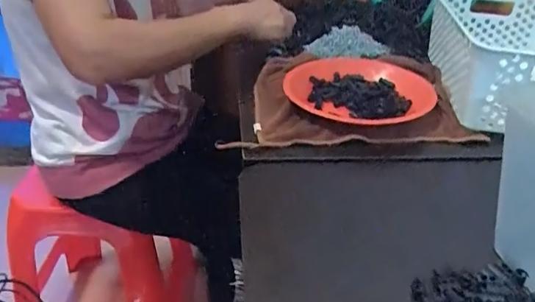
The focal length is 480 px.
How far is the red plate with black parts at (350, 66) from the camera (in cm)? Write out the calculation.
Edges: (282, 85), (438, 98)
Real size ~ 22.1 cm
Size in the image = sqrt((438 - 282)**2 + (98 - 85)**2) = 157 px
Depth = focal length * real size / size in the image = 480 * 22.1 / 157 = 67.6 cm
